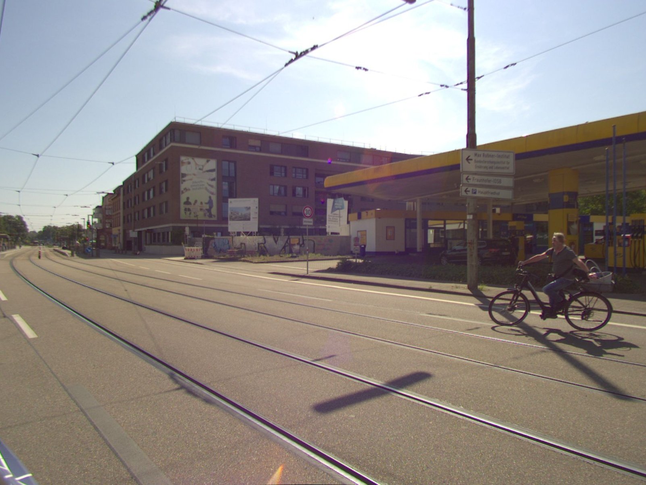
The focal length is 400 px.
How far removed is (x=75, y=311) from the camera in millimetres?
9079

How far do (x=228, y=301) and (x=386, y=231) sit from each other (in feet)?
74.4

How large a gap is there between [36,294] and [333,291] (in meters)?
9.09

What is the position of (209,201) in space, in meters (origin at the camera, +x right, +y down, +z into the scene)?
(-15.90, -5.59, 55.90)

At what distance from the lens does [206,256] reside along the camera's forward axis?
39417 mm

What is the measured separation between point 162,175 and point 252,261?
115 ft

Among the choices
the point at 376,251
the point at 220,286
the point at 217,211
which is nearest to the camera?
the point at 220,286

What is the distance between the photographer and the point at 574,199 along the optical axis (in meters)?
19.4

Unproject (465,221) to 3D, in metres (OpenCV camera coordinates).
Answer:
(11.95, -1.72, 34.16)

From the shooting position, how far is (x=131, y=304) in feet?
32.2

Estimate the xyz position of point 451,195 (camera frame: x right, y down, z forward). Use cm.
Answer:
(960, -338, 3039)

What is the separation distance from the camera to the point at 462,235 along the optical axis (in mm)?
39668

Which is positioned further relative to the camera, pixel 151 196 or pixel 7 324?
pixel 151 196

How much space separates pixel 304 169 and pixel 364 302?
54906 mm

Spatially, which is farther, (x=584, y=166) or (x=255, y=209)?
(x=255, y=209)

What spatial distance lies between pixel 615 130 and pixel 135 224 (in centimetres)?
7450

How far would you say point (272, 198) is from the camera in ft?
199

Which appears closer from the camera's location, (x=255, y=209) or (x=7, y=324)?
(x=7, y=324)

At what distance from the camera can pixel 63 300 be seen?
35.0 feet

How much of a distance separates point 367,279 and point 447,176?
777cm

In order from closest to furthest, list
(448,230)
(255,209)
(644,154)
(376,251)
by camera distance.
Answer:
(644,154), (376,251), (448,230), (255,209)

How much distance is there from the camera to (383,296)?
1196 cm

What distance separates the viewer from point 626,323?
6.96 metres
